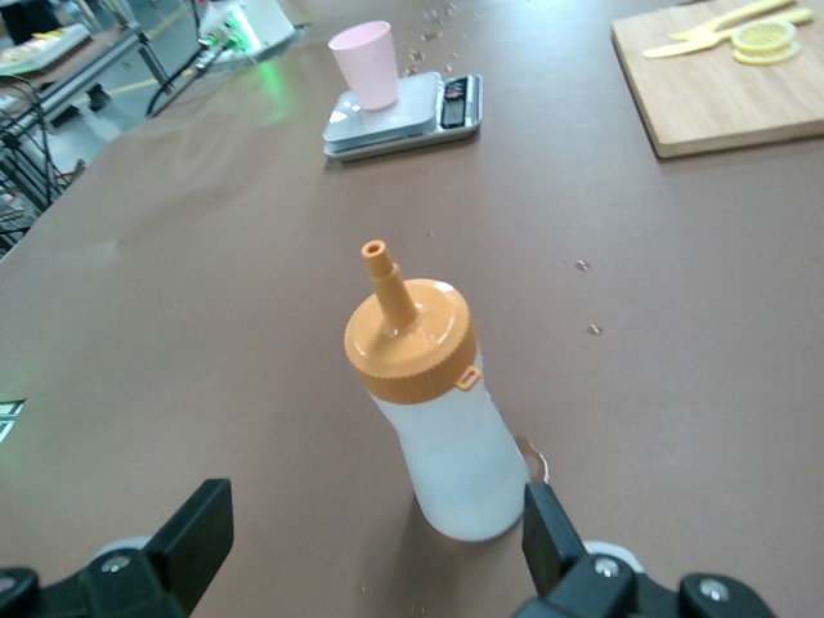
Q: the cup at pixel (x=362, y=48), width
[mm] Return JSON.
A: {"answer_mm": 65}
Q: Quick question, how long is the cup at pixel (x=362, y=48) in mm? Return JSON.
A: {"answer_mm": 101}
Q: Quick one: the narrow nozzle or the scale at pixel (x=435, y=110), which is farther out from the camera? Return JSON.
A: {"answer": "scale"}
Q: Measure the straight-line distance from the cup at pixel (x=362, y=48) to the scale at pixel (x=435, y=110). [mm] Return JSON.
A: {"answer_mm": 109}
